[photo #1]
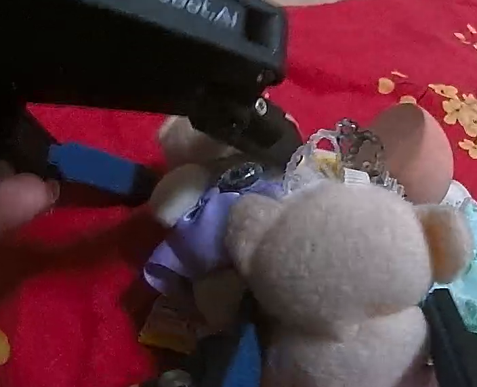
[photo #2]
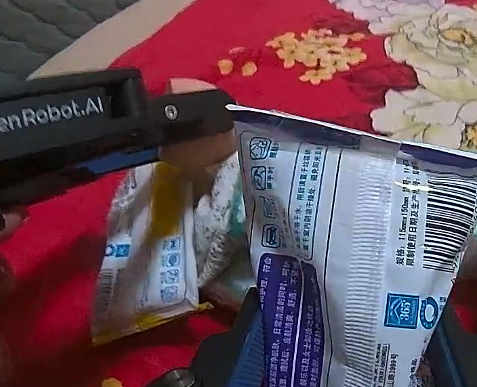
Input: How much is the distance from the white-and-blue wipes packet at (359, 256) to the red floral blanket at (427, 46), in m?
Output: 0.282 meters
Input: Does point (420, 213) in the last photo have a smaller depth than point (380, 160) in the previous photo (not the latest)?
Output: yes
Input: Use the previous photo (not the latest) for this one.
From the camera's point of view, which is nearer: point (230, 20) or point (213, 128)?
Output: point (230, 20)
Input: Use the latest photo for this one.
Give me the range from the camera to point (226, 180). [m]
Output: 0.177 meters
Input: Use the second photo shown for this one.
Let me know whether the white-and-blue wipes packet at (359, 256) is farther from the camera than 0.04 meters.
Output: yes
